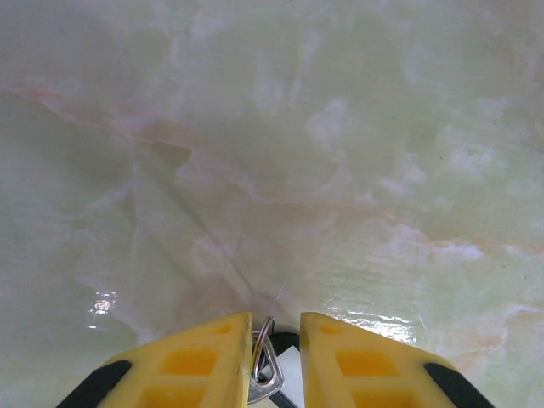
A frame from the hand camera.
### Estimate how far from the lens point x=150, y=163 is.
Approximately 9.4 cm.

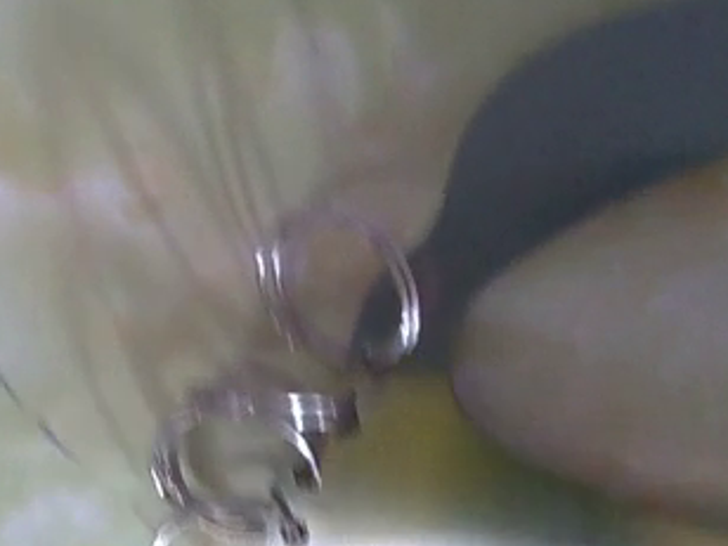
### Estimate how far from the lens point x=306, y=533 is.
Approximately 13.4 cm.

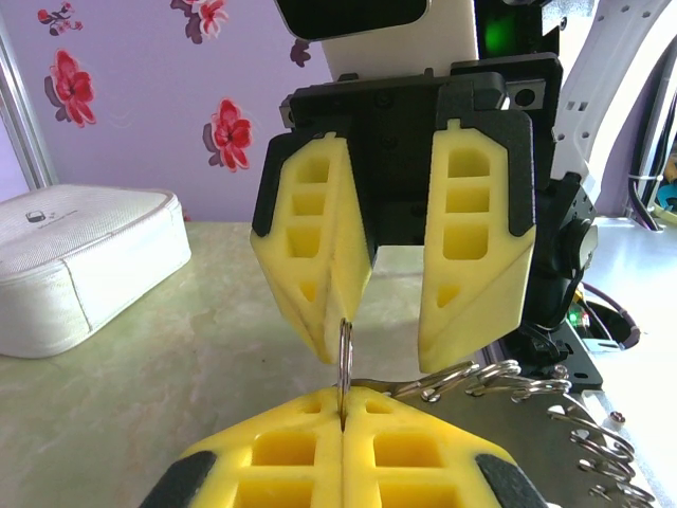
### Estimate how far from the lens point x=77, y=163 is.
Approximately 75.3 cm.

